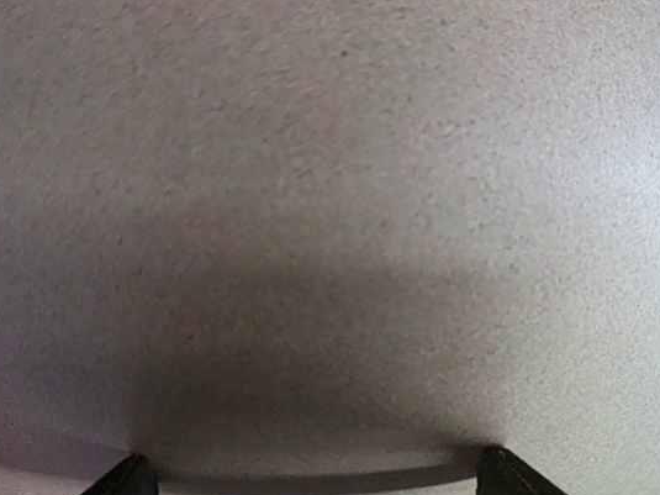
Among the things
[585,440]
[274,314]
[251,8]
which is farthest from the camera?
[585,440]

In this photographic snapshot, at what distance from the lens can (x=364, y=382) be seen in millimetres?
77

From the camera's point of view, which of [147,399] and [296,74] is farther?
[147,399]

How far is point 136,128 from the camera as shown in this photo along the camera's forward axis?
54 millimetres

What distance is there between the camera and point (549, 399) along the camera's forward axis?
0.084 metres

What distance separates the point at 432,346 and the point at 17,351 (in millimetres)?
86

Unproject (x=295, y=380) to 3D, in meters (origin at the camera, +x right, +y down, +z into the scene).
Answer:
(-0.006, 0.025, 0.077)

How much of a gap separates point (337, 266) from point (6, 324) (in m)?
0.069

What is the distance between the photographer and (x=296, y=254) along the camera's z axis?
0.212ft

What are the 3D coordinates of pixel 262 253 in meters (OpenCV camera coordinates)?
(-0.010, 0.001, 0.064)

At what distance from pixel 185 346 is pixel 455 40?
6.6 centimetres

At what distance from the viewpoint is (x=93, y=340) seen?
0.232 feet

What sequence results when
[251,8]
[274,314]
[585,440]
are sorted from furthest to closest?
[585,440] > [274,314] > [251,8]

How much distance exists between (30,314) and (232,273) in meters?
0.044

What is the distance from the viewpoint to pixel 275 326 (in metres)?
0.070

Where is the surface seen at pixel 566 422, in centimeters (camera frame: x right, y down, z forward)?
(6.1, 4.4, 9.0)

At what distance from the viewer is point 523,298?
0.232ft

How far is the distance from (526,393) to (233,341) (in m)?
0.063

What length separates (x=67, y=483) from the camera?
9.6 centimetres

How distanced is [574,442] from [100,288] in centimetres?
12.0

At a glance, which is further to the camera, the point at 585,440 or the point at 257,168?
the point at 585,440

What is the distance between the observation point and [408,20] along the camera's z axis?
0.050 meters
